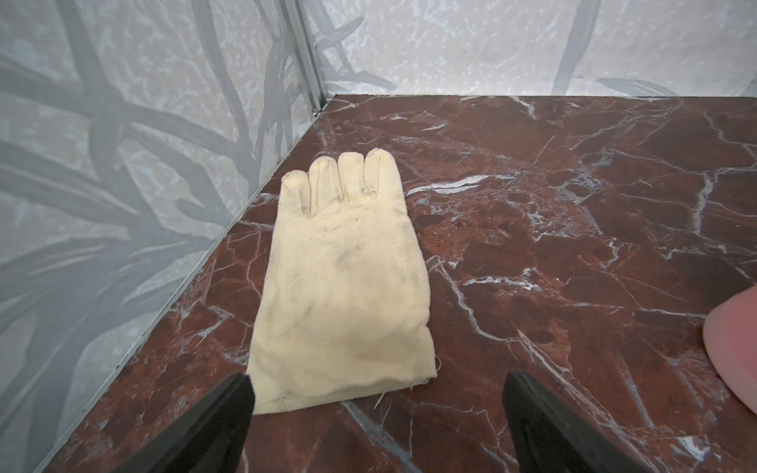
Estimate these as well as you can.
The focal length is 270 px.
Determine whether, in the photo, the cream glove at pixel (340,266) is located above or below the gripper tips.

Above.

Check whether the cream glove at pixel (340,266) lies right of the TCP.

No.

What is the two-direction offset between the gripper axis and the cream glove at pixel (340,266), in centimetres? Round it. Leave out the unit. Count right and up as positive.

-3, -4

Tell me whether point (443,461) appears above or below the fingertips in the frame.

Below.

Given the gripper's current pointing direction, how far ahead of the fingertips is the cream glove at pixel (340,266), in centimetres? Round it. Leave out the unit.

13

